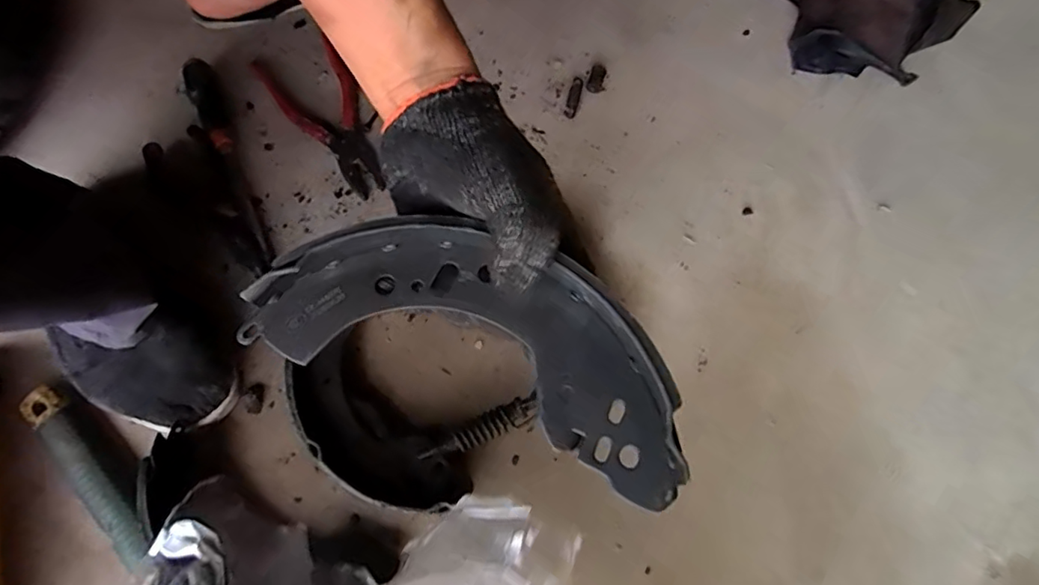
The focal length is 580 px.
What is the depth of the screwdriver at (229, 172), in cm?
55.8
